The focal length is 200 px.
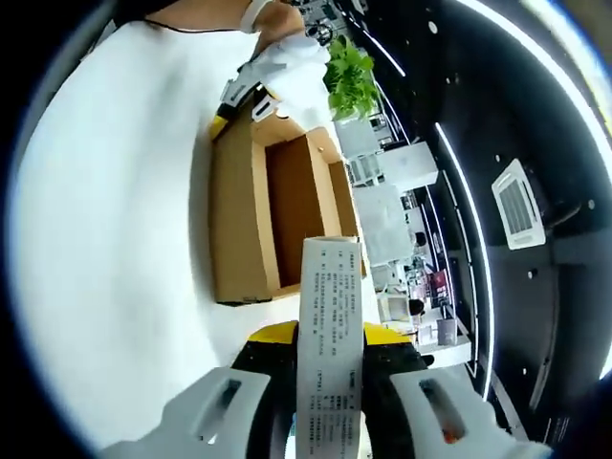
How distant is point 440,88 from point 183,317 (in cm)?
429.2

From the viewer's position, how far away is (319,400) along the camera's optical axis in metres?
0.062

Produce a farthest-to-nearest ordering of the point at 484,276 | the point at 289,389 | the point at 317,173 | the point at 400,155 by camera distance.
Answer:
the point at 400,155 > the point at 484,276 > the point at 317,173 > the point at 289,389

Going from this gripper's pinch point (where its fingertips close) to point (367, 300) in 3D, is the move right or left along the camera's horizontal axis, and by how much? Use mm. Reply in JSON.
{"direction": "right", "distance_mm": 186}

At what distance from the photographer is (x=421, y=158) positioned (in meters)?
4.365

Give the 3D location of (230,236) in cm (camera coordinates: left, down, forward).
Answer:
(9.9, 0.4, 20.3)

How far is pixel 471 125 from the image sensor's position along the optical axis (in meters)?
2.205

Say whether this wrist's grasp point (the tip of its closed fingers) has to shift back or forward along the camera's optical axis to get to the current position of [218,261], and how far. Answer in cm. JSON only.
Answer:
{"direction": "forward", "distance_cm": 8.4}

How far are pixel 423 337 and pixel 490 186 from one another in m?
2.744

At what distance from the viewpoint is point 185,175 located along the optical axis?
207 mm

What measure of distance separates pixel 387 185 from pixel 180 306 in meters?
1.194

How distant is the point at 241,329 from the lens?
0.758 ft

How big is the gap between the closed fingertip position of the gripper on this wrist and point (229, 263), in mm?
135

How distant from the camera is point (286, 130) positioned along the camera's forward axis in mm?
345

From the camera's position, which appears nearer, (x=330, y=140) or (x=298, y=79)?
(x=298, y=79)

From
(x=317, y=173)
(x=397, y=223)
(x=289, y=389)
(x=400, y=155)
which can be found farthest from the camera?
(x=400, y=155)

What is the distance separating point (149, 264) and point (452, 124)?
420.7cm

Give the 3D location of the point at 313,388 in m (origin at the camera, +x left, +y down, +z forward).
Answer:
(0.004, 0.064, 0.065)

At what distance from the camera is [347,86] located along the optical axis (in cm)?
59.1

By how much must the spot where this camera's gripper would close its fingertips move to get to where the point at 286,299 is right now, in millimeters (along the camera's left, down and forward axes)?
(74, 62, 211)

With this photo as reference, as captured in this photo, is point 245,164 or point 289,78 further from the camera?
point 245,164

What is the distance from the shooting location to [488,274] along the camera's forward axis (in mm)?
2859

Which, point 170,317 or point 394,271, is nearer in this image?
point 170,317

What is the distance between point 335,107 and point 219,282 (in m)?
0.712

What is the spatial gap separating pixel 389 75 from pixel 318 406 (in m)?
5.954

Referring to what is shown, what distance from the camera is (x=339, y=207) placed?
484 mm

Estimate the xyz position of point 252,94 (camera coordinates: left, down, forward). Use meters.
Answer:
(0.098, -0.199, 0.225)
